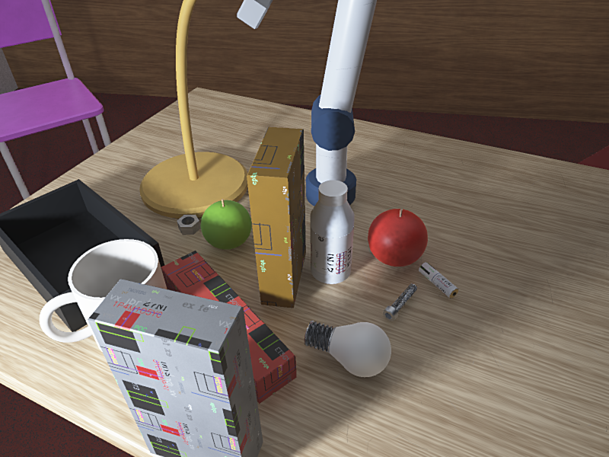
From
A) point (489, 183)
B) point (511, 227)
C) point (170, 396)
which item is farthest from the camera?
point (489, 183)

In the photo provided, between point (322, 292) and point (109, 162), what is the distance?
1.440ft

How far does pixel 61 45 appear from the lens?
7.010 feet

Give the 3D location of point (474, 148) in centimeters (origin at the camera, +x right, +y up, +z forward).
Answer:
(27.8, 13.0, 78.4)

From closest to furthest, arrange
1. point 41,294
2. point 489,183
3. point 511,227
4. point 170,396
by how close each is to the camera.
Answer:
point 170,396 < point 41,294 < point 511,227 < point 489,183

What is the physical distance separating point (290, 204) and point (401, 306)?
0.574 feet

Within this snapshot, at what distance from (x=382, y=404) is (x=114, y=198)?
476mm

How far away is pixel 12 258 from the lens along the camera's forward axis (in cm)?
57.6

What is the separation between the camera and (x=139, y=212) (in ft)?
2.19

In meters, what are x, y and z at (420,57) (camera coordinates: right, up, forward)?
(0.659, 0.970, 2.723)

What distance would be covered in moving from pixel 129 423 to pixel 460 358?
31.9 centimetres

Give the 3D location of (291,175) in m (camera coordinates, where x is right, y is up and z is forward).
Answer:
(-0.012, 0.049, 0.440)

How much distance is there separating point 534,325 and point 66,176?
2.228 ft

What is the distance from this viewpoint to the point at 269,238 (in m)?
0.47

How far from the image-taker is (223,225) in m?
0.57

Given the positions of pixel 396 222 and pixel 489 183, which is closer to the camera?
pixel 396 222

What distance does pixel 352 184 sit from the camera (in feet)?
2.14

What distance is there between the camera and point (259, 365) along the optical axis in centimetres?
43.3

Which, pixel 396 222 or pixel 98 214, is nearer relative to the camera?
pixel 396 222

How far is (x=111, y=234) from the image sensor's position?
62.7cm

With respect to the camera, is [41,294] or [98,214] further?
[98,214]

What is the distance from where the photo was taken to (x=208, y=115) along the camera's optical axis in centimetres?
89.1

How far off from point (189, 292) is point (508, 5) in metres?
2.61
